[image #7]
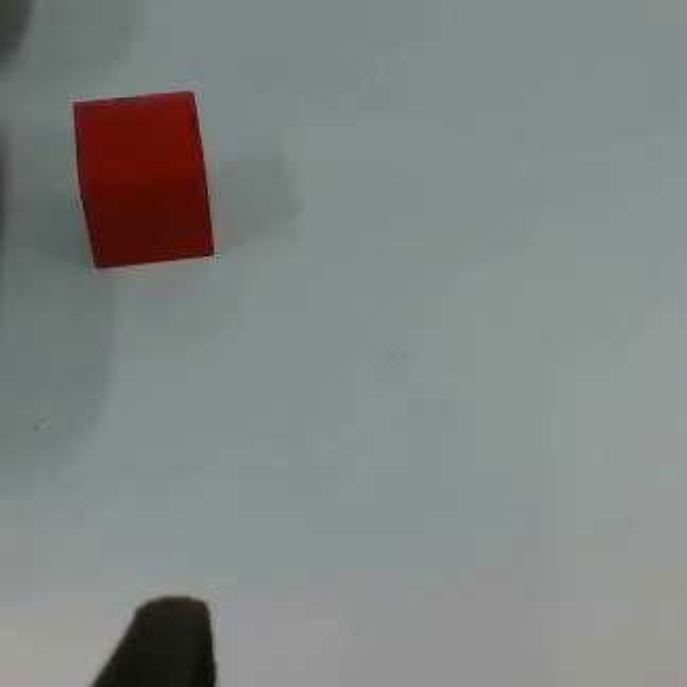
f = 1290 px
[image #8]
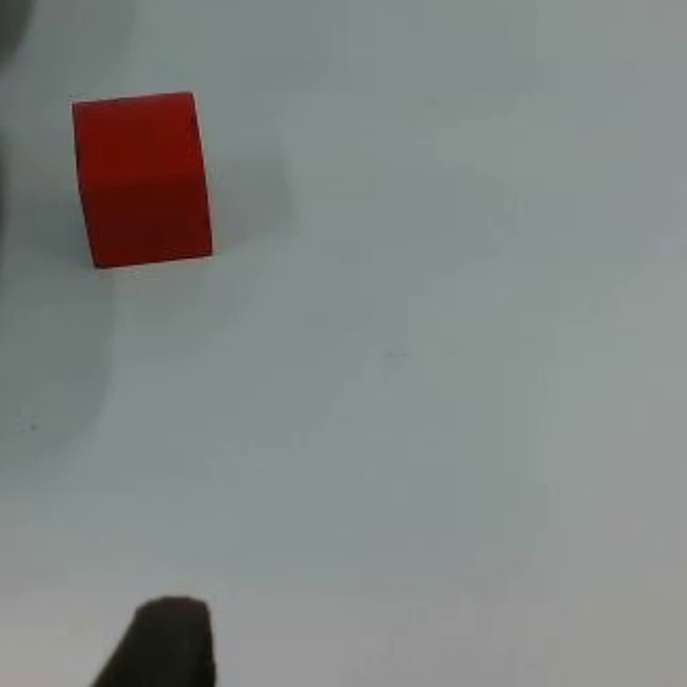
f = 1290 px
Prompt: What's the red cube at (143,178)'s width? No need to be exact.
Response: 0.05m.

